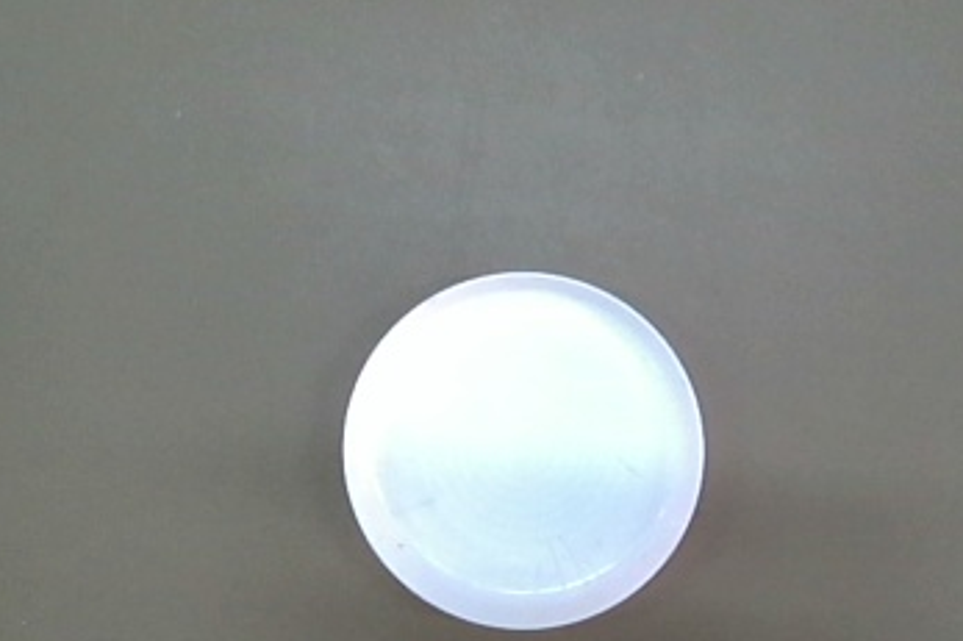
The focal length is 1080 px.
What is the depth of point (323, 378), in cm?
57.3
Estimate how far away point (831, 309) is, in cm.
56.4
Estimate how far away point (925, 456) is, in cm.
56.9
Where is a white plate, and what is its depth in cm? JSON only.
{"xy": [523, 442], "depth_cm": 56.9}
